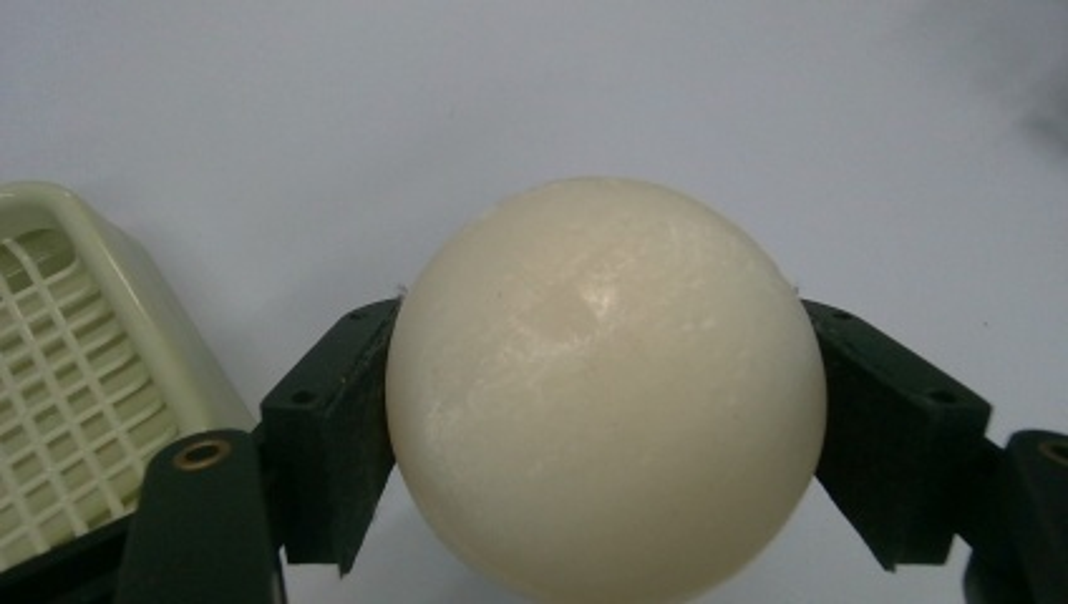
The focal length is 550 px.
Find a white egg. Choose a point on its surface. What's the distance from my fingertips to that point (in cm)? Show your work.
Where the fingertips would meet: pixel (580, 338), depth: about 11.4 cm
White egg: pixel (605, 403), depth: about 6.8 cm
Forward = object depth - fingertip depth = 6.8 - 11.4 = -4.6 cm
Right of the fingertips: about -0.1 cm
Down from the fingertips: about 0.5 cm
Straight-line distance = sqrt(forward^2 + right^2 + down^2) = sqrt((-4.6)^2 + (-0.1)^2 + 0.5^2) = 4.6 cm
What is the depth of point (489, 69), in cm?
24.4
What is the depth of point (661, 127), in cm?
23.4
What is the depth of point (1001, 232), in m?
0.219
